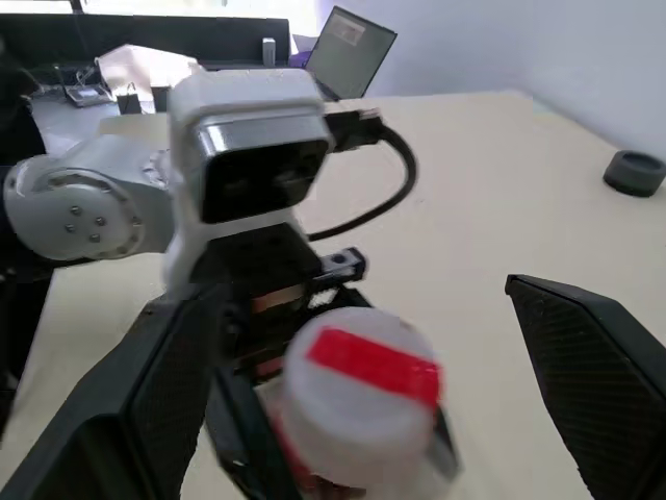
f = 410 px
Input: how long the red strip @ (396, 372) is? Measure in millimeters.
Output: 32 mm
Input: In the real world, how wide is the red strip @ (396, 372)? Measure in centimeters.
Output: 1.0 cm
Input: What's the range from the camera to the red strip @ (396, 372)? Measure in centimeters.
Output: 9.9 cm
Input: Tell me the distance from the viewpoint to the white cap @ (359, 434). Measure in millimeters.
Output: 91 mm
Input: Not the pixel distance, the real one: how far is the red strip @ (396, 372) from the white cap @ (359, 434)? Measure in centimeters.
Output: 1.7 cm
